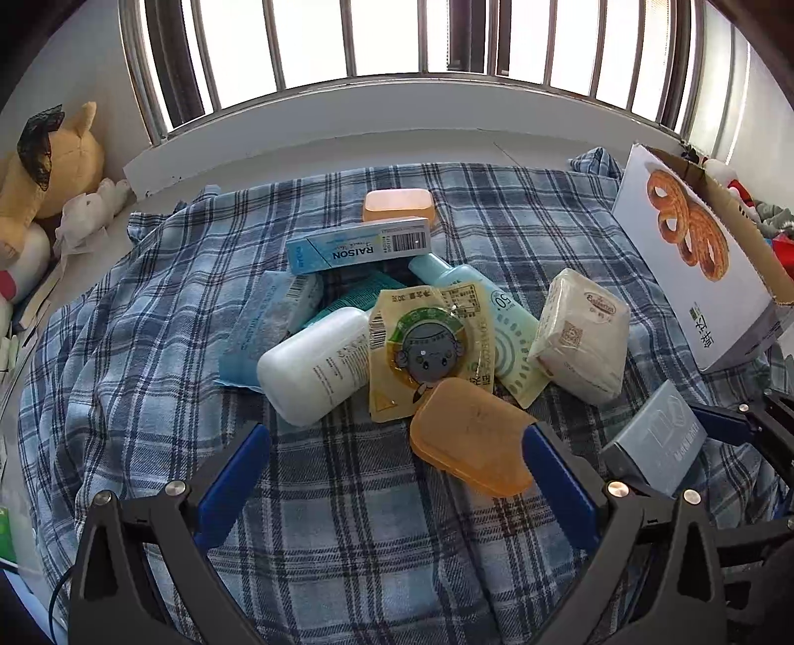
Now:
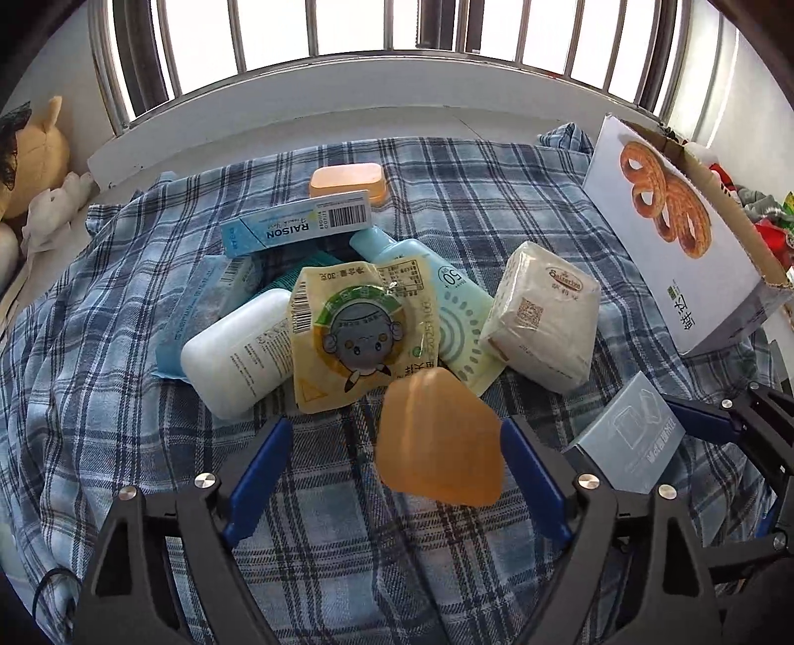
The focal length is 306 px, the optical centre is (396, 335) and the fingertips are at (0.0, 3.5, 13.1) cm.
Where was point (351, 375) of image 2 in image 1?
[419, 387]
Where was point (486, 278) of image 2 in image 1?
[530, 301]
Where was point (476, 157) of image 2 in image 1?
[514, 183]
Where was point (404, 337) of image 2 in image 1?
[465, 354]
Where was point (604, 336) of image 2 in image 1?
[633, 354]
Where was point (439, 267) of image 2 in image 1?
[491, 291]
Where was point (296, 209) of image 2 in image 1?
[360, 232]
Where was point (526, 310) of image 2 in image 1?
[569, 331]
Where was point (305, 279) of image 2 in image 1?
[381, 300]
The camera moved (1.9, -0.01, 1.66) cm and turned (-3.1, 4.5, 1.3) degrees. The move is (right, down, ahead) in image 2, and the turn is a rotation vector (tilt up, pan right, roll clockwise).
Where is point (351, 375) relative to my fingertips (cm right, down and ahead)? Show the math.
Match in image 1: (419, 387)
Lens distortion: small
With the camera's turn undone = (419, 387) rotated by (3.1, -4.5, -1.3) degrees = (396, 370)
Shift in x = 396 - 351 = 45 px
Pixels from centre = 396 - 396 = 0 px
Depth = (focal length * move right - pixels from centre * move ahead) / shift = (306 * 1.9 - 0 * 1.66) / 45 = (581.4 - 0) / 45 = 581.4 / 45 = 12.9 cm
Right of the camera = (x - centre x) * depth / focal length = (351 - 396) * 12.9 / 306 = -1.9 cm
Down from the camera = (y - centre y) * depth / focal length = (375 - 335) * 12.9 / 306 = 1.7 cm
From the fingertips = (right, down, depth) - fingertips = (-1.9, 1.7, 12.9) - (0.0, 3.5, 13.1) = (-1.9, -1.8, -0.2) cm
Would closing now pinch that exact spot? maybe
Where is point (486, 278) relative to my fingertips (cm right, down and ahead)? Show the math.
Match in image 1: (530, 301)
Lens distortion: too large to triangulate
Depth by eye ≈ 18.0 cm
Right of the camera ≈ 5.5 cm
Down from the camera ≈ -3.5 cm
From the fingertips = (right, down, depth) - fingertips = (5.5, -3.5, 18.0) - (0.0, 3.5, 13.1) = (5.5, -7.0, 4.9) cm
Would closing now pinch that exact spot? no
